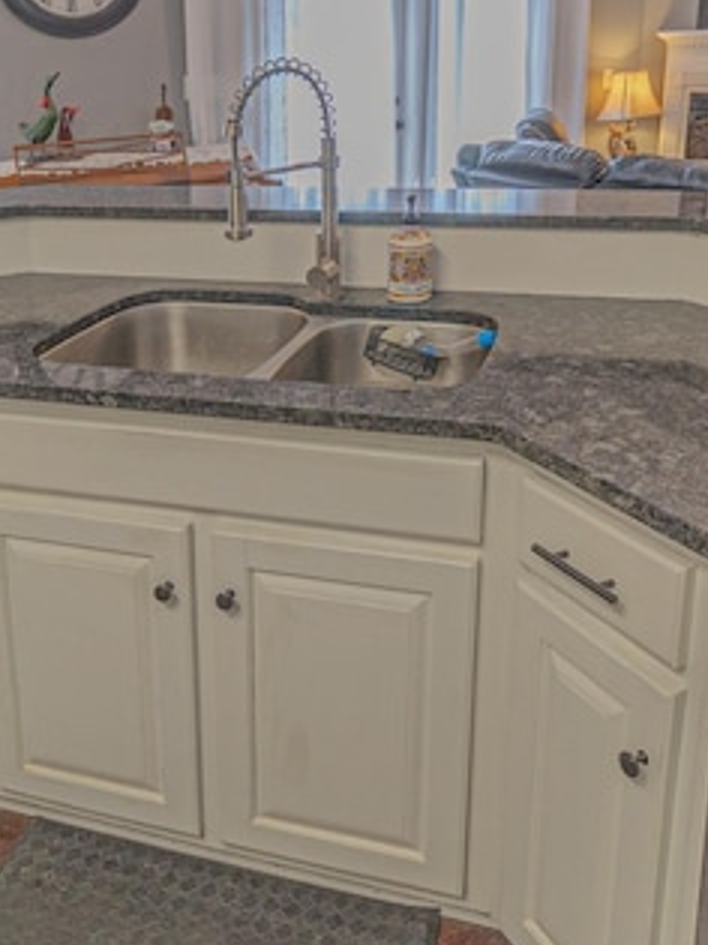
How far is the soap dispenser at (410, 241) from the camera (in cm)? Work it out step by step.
Opposite edges: (413, 192), (410, 304)
True size: about 21.9 cm
Size in pixels = sqrt((413 - 410)^2 + (304 - 192)^2) = 112 px
Focal length: about 1140 px
Depth = focal length * true size / size in pixels = 1140 * 21.9 / 112 = 222.9 cm
